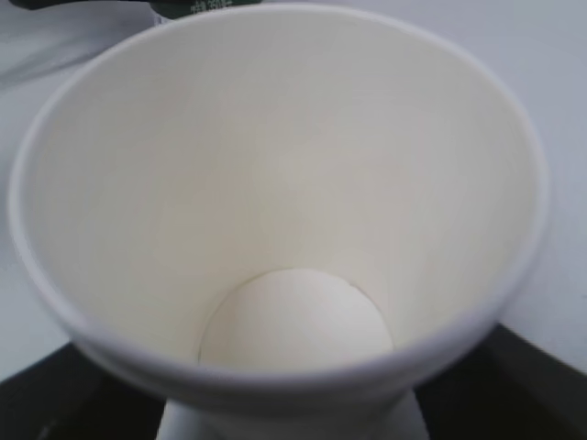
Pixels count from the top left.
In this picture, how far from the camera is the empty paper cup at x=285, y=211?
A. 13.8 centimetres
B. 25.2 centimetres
A.

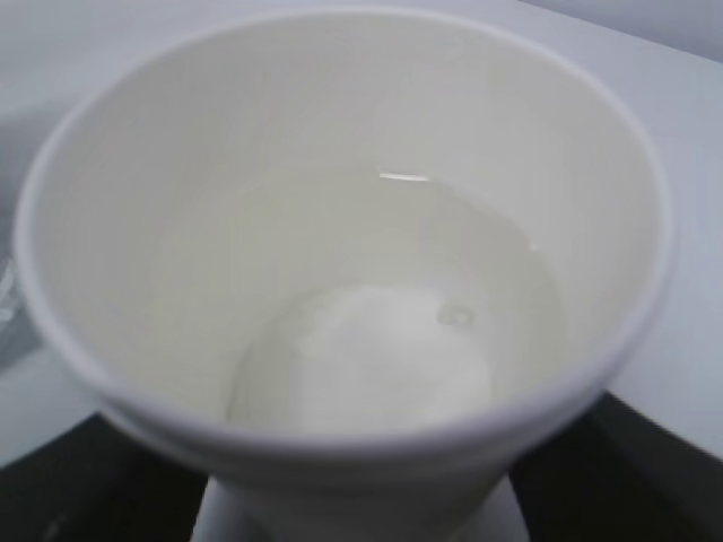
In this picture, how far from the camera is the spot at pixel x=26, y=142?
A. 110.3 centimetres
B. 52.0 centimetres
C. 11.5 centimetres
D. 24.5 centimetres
D.

